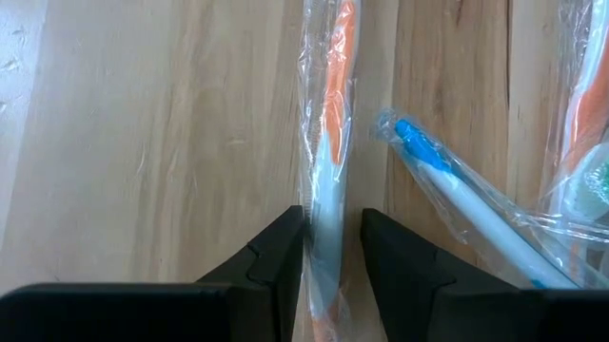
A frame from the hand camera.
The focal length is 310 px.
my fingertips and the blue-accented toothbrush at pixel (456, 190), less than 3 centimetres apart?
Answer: No.
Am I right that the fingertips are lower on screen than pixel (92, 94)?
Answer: Yes.
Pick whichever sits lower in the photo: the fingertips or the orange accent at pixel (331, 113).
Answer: The fingertips.
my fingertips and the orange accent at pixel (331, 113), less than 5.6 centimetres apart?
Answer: Yes.
